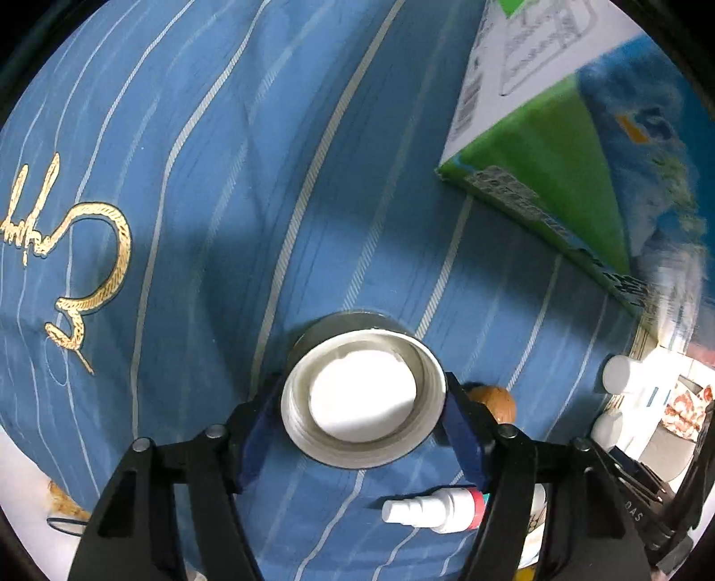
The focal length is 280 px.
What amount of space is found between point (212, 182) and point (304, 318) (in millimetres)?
89

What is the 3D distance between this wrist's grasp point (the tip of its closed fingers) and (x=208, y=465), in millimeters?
88

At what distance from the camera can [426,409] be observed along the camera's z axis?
96 millimetres

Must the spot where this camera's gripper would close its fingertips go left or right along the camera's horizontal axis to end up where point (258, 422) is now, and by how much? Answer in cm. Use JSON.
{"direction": "left", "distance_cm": 3.1}

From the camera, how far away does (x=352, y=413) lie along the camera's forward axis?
9.4 centimetres

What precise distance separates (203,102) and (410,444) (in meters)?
0.21

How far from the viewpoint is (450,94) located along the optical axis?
12.2 centimetres

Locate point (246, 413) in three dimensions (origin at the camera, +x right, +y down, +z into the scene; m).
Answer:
(-0.037, 0.036, 0.078)

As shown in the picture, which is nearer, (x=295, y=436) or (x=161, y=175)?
(x=295, y=436)

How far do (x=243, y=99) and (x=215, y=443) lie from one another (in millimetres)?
164

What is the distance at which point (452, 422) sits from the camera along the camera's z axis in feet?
0.28

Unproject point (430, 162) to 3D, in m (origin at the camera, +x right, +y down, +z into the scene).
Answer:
(0.037, -0.074, 0.128)

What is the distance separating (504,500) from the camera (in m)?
0.04

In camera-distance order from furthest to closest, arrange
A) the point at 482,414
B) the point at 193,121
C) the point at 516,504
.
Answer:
the point at 193,121, the point at 482,414, the point at 516,504

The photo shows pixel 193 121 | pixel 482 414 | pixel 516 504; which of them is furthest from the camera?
pixel 193 121

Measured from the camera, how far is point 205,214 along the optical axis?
12.2 cm

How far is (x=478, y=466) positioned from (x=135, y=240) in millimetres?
193

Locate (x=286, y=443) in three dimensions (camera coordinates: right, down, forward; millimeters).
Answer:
(-46, 86, 148)

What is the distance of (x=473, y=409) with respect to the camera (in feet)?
0.26

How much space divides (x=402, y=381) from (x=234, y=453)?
0.06 metres

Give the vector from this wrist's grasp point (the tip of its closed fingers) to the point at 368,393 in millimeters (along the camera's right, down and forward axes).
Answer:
(3, -2, -37)

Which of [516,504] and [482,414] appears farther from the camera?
[482,414]

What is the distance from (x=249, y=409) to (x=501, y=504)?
77mm

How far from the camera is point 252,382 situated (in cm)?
13.8

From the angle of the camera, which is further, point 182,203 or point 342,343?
point 182,203

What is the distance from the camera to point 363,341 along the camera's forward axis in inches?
3.71
